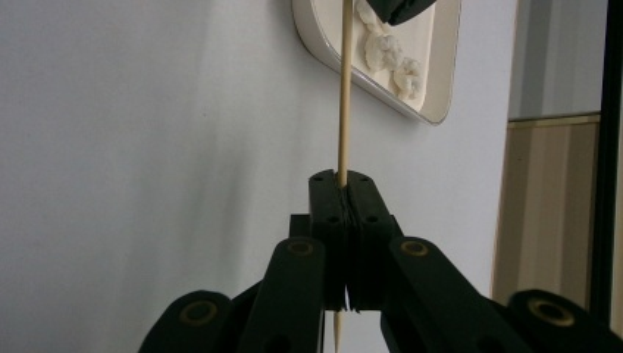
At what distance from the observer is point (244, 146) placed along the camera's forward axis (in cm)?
13.0

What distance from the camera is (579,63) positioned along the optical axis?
1220 millimetres

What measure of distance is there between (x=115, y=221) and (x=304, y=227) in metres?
0.060

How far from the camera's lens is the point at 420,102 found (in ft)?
0.764

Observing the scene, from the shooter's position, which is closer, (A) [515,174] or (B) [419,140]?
(B) [419,140]

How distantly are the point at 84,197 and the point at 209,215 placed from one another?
0.040m

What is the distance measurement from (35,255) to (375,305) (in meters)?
0.090

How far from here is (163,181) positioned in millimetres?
108

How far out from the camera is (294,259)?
2.57 inches

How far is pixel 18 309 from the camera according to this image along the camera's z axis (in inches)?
3.26

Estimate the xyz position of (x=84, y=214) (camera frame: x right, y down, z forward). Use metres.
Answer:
(-0.066, 0.011, 0.092)

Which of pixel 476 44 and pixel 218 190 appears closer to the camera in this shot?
pixel 218 190

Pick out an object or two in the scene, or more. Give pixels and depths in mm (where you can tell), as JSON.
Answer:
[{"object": "lumps", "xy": [385, 50], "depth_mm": 171}, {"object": "skewer", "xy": [343, 94]}]

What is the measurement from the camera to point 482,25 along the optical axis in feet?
1.093

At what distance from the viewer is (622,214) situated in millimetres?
899

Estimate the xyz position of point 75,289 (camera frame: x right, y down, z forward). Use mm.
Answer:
(-68, 32, 91)

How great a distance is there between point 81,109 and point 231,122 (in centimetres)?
4.9

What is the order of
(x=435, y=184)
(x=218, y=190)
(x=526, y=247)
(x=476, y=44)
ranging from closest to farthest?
(x=218, y=190), (x=435, y=184), (x=476, y=44), (x=526, y=247)
